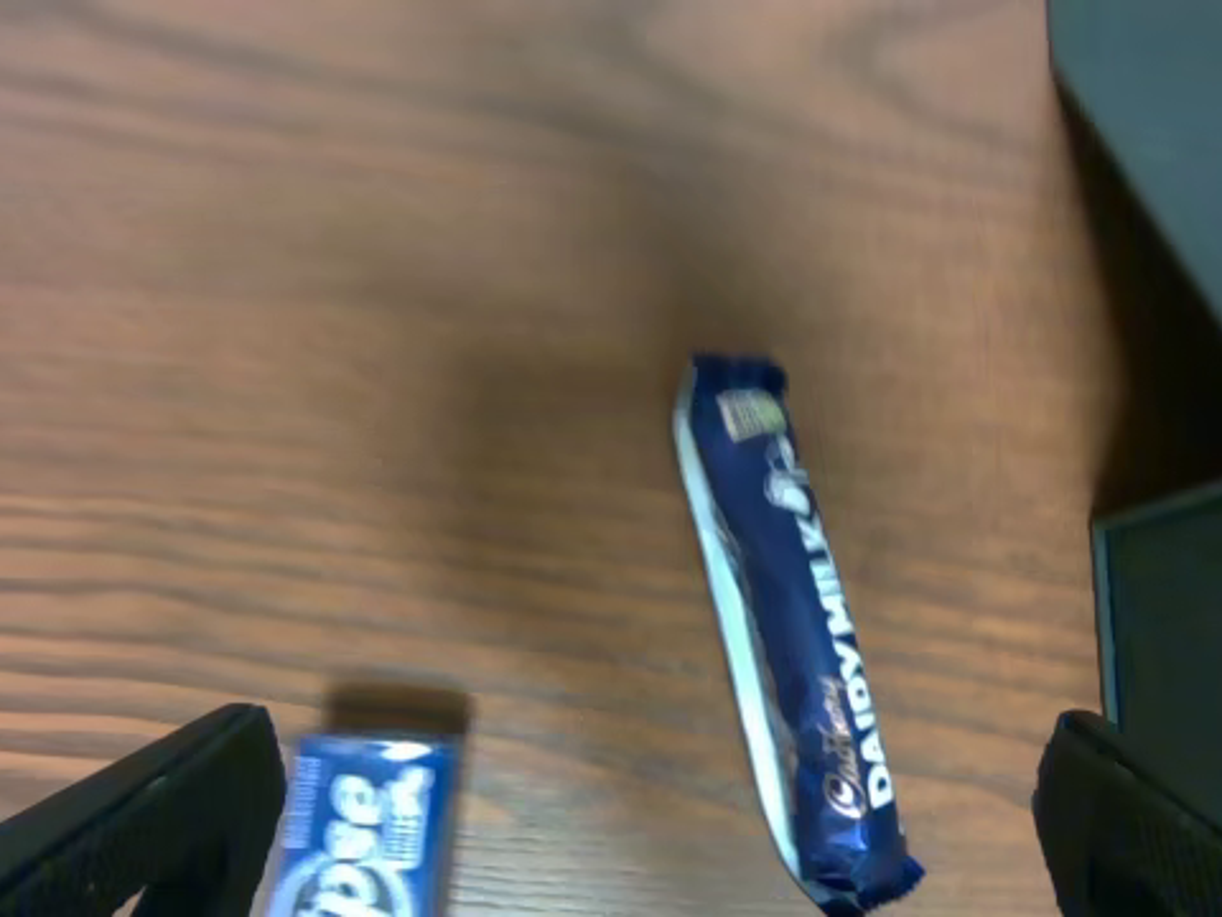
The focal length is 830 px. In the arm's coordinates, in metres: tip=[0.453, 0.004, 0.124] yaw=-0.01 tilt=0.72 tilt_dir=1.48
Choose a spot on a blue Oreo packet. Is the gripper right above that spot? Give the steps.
Blue Oreo packet: pixel (372, 780)
Where the gripper would land: (610, 712)
Gap right in the picture ≈ -0.057 m
Gap up in the picture ≈ -0.016 m
Picture right, in the arm's axes = (cos(yaw), sin(yaw)) = (cos(-0.01), sin(-0.01)) = (1.000, -0.010)
Picture up, in the arm's axes = (-sin(yaw), cos(yaw)) = (0.010, 1.000)
Move = gap right · picture right + gap up · picture up = -0.057 · (1.000, -0.010) + (-0.016) · (0.010, 1.000) = (-0.057, -0.015) m
Target = tip + move = (0.453, 0.004) + (-0.057, -0.015) = (0.396, -0.011) m
Length of the move = √((-0.057)² + (-0.015)²) = 0.059 m
Lined up (within 0.02 m)? 0.059 ≥ 0.02, so no
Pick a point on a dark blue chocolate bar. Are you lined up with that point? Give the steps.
Dark blue chocolate bar: pixel (818, 762)
Where the gripper would land: (610, 712)
Gap right in the picture ≈ 0.051 m
Gap up in the picture ≈ -0.010 m
Picture right, in the arm's axes = (cos(yaw), sin(yaw)) = (cos(-0.01), sin(-0.01)) = (1.000, -0.010)
Picture up, in the arm's axes = (-sin(yaw), cos(yaw)) = (0.010, 1.000)
Move = gap right · picture right + gap up · picture up = 0.051 · (1.000, -0.010) + (-0.010) · (0.010, 1.000) = (0.051, -0.011) m
Target = tip + move = (0.453, 0.004) + (0.051, -0.011) = (0.504, -0.007) m
Length of the move = √(0.051² + (-0.011)²) = 0.052 m
Lined up (within 0.02 m)? 0.052 ≥ 0.02, so no
